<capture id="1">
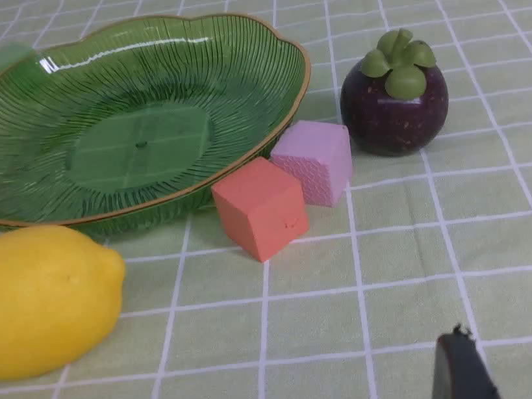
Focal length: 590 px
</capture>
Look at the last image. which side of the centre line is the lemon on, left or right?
Left.
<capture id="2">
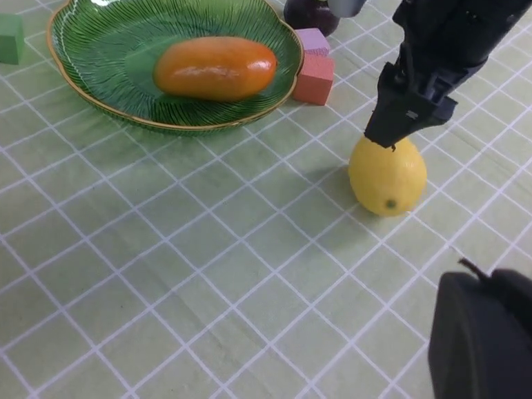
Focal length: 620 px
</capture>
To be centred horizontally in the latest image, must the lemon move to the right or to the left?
Left.
